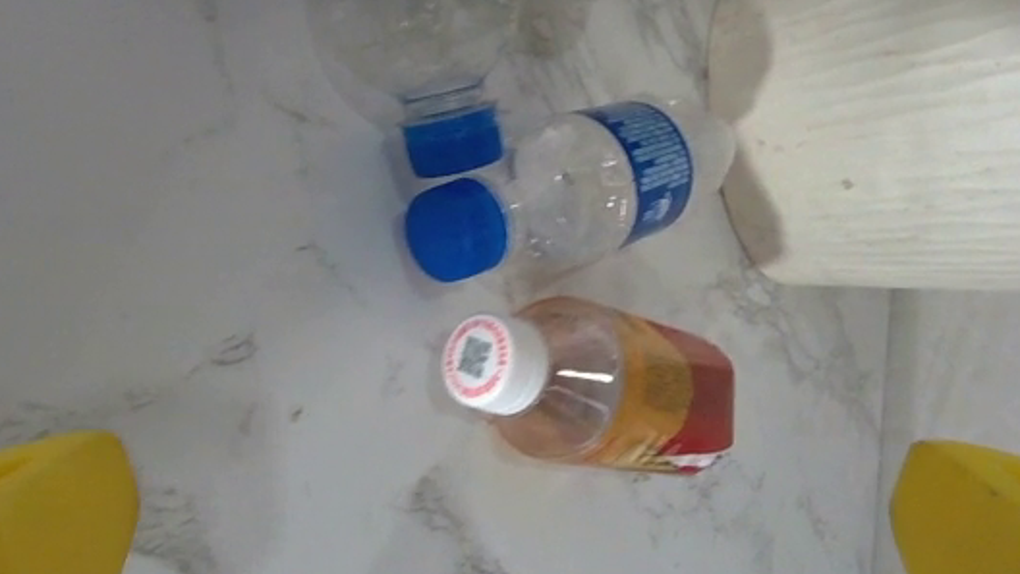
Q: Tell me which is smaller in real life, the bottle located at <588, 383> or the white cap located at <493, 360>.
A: the white cap
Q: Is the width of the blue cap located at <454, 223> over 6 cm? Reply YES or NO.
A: NO
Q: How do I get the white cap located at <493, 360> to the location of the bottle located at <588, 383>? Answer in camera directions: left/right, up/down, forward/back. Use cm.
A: right by 3.0 cm, down by 1.0 cm, forward by 1.5 cm
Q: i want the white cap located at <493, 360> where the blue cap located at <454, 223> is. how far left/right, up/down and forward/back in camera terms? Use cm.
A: left by 1.2 cm, up by 4.1 cm, back by 0.1 cm
